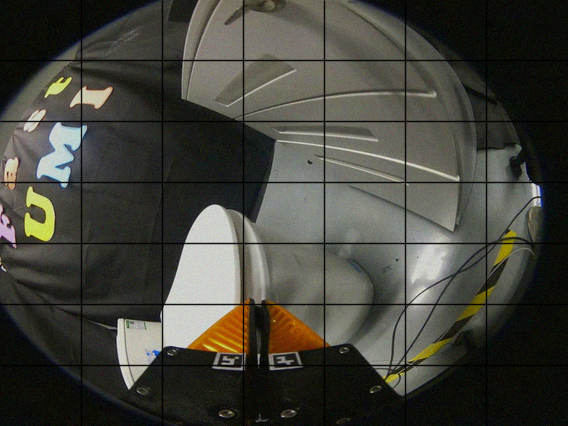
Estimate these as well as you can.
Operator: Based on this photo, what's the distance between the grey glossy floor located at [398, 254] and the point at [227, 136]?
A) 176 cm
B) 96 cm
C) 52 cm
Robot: B) 96 cm
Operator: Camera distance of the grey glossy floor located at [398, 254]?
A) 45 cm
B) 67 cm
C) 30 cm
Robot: A) 45 cm
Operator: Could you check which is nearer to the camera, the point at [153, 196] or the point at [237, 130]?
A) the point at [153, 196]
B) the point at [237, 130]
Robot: A) the point at [153, 196]
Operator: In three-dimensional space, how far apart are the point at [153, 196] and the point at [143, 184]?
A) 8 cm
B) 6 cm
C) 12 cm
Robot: A) 8 cm
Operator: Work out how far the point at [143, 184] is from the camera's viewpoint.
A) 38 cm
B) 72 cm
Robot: B) 72 cm
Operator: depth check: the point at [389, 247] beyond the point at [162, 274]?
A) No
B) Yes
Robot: A) No
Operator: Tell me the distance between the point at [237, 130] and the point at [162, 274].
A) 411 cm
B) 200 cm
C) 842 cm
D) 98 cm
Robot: D) 98 cm
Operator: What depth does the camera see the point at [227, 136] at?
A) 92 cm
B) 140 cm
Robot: A) 92 cm
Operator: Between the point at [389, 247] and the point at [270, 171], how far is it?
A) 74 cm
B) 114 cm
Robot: A) 74 cm
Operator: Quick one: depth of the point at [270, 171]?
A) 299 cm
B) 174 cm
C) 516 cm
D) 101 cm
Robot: D) 101 cm
